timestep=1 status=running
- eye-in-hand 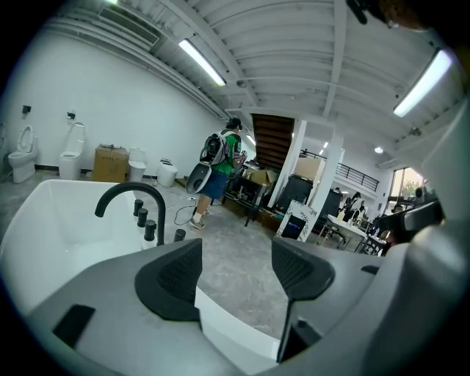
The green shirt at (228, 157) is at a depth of 1.45 meters.
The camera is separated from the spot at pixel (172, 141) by 2.65 meters.
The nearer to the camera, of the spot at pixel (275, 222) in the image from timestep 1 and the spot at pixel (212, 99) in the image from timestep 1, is the spot at pixel (275, 222) in the image from timestep 1.
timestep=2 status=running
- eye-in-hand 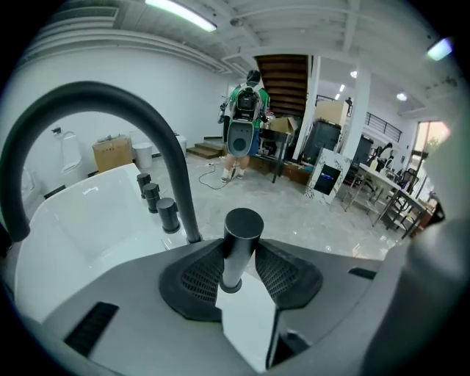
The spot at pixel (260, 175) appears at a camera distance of 2.10 meters.
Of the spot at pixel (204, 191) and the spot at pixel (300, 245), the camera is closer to the spot at pixel (300, 245).
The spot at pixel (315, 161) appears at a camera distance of 1.97 meters.
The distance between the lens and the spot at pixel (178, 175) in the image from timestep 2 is 0.11 meters.
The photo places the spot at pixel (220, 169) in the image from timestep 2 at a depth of 2.12 meters.
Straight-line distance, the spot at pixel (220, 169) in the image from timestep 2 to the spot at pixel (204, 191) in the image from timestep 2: 0.81 meters.
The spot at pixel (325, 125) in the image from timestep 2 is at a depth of 1.62 meters.
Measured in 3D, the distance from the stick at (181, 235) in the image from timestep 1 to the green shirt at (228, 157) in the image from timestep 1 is 1.30 meters.
